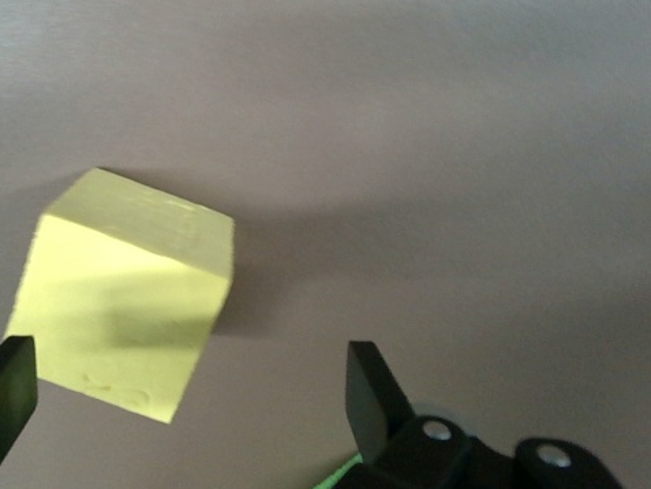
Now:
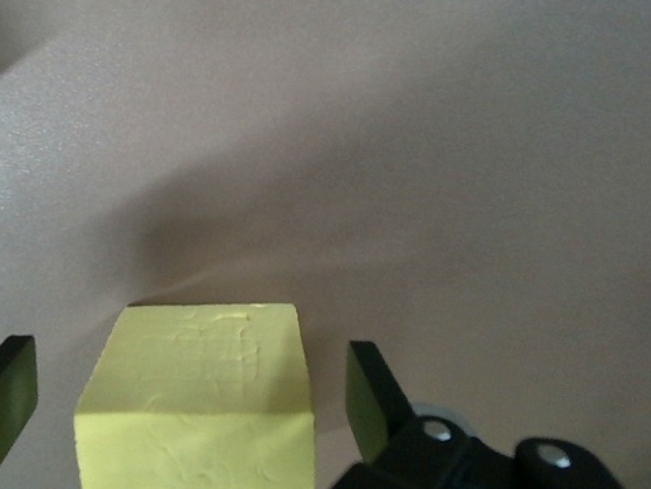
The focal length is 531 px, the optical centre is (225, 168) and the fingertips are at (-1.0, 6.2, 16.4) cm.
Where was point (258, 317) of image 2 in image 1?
[202, 215]
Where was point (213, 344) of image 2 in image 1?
[163, 216]
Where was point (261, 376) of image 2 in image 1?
[196, 248]
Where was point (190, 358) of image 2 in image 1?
[143, 217]
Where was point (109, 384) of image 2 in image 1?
[75, 207]
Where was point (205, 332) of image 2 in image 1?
[158, 207]
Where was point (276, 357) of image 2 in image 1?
[210, 242]
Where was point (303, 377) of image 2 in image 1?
[227, 260]
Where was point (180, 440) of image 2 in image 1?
[121, 265]
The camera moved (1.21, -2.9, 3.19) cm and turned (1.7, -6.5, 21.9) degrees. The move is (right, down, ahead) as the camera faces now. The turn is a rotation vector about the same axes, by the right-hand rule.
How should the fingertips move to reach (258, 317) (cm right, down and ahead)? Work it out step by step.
Same point in image 1: (202, 215)
Lens distortion: small
Corrected for the turn = (202, 215) rotated by (-1.7, 6.5, -21.9) degrees = (283, 225)
Shift in y = 225 - 317 = -92 px
Pixels from centre = 225 - 168 = 57 px
Depth = (focal length * move down - pixels from centre * move ahead) / shift = (531 * (-2.9) - 57 * 3.19) / (-92) = (-1539.9 - 181.83) / (-92) = -1721.73 / (-92) = 18.7 cm
Right of the camera = (x - centre x) * depth / focal length = (258 - 225) * 18.7 / 531 = 1.2 cm
Down from the camera = (y - centre y) * depth / focal length = (317 - 168) * 18.7 / 531 = 5.2 cm
From the fingertips = (right, down, depth) - fingertips = (1.2, 5.2, 18.7) - (-1.0, 6.2, 16.4) = (2.2, -1.0, 2.3) cm
Would the fingertips close on that exact spot? no
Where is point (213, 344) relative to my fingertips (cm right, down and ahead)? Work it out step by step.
Same point in image 1: (163, 216)
Lens distortion: small
Corrected for the turn = (163, 216) rotated by (-1.7, 6.5, -21.9) degrees = (247, 240)
Shift in y = 240 - 344 = -104 px
Pixels from centre = 240 - 168 = 72 px
Depth = (focal length * move down - pixels from centre * move ahead) / shift = (531 * (-2.9) - 72 * 3.19) / (-104) = (-1539.9 - 229.68) / (-104) = -1769.58 / (-104) = 17.0 cm
Right of the camera = (x - centre x) * depth / focal length = (213 - 225) * 17.0 / 531 = -0.4 cm
Down from the camera = (y - centre y) * depth / focal length = (344 - 168) * 17.0 / 531 = 5.6 cm
From the fingertips = (right, down, depth) - fingertips = (-0.4, 5.6, 17.0) - (-1.0, 6.2, 16.4) = (0.6, -0.6, 0.6) cm
Would the fingertips close on that exact spot? maybe
